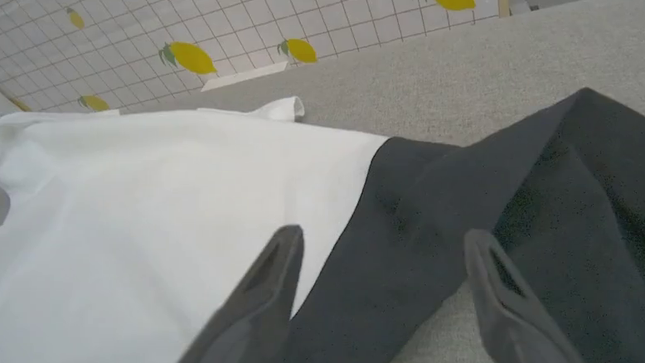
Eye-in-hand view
I want the one farther from the camera, pixel x=161, y=345 or pixel x=167, y=136.
=> pixel x=167, y=136
I want the one farther from the camera, the garment seen at x=152, y=220 or pixel x=26, y=80.
=> pixel x=26, y=80
I want the one farther from the camera, pixel x=352, y=257 or pixel x=394, y=318.
=> pixel x=352, y=257
I want the one farther from the camera, pixel x=53, y=275 or pixel x=123, y=45.
=> pixel x=123, y=45
